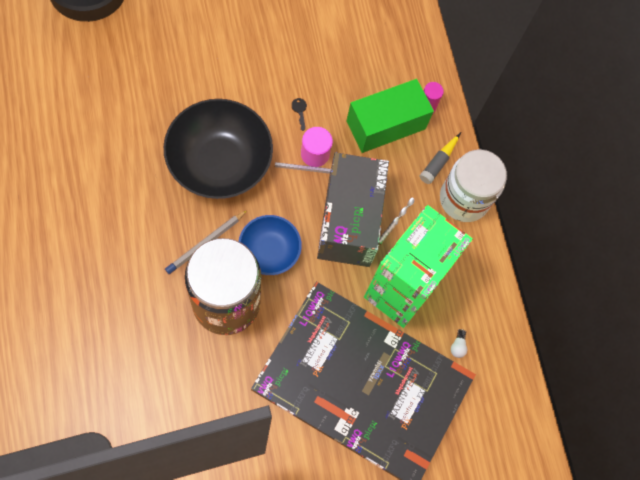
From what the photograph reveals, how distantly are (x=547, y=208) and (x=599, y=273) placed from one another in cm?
23.4

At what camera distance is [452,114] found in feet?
3.906

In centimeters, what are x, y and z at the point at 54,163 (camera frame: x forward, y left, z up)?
(112.4, 35.0, 10.1)

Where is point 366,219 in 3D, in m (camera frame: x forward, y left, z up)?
(1.048, -0.057, 0.025)

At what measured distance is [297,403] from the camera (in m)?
1.035

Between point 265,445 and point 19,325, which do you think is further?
point 19,325

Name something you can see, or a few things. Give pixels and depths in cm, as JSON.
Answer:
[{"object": "block", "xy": [389, 115], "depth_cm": 112.1}]

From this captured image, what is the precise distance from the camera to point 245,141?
3.759 feet

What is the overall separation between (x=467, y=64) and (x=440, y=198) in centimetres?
116.5

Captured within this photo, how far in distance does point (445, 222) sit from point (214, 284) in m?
0.270

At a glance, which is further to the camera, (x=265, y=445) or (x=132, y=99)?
(x=132, y=99)

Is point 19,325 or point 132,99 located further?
point 132,99

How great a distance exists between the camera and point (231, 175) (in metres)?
1.133

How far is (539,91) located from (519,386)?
0.849 metres

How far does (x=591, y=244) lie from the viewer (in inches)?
64.15

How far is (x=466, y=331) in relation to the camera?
42.58 inches

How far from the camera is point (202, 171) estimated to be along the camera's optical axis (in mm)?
1132

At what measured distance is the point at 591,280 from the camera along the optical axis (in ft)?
5.434
